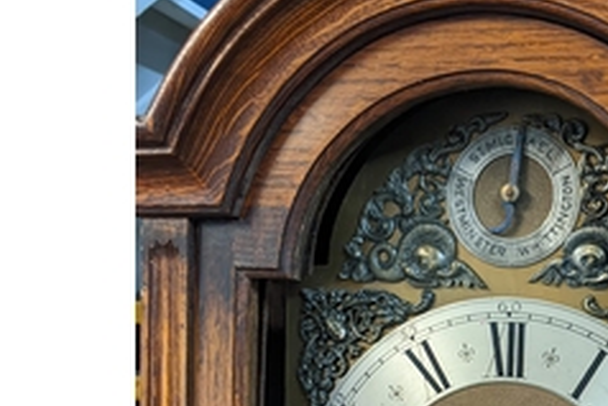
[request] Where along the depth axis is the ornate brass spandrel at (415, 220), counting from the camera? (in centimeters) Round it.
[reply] 78
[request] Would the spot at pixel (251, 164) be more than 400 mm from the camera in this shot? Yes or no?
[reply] Yes.
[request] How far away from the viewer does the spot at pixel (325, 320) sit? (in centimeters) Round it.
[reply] 78
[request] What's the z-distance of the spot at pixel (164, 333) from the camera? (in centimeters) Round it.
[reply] 76
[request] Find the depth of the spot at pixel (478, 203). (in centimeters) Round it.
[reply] 77
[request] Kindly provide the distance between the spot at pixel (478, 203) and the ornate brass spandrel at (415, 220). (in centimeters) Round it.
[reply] 4
